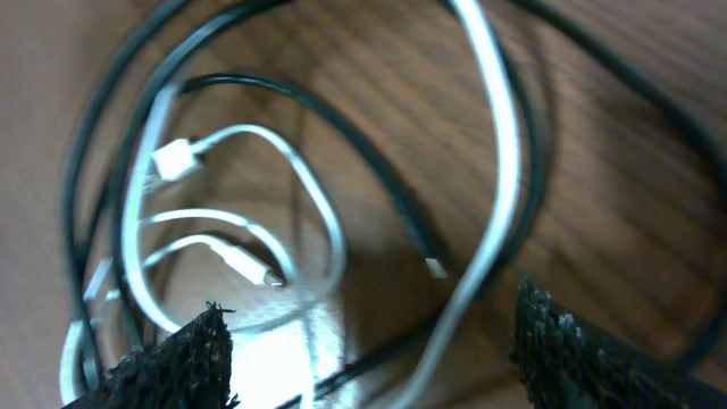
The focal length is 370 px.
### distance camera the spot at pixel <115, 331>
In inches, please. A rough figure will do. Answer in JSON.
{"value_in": 6}

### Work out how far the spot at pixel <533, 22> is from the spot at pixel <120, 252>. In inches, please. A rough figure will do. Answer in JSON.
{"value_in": 7}

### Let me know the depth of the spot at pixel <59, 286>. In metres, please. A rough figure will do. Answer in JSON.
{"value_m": 0.16}

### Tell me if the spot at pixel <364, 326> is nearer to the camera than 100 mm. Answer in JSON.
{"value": false}

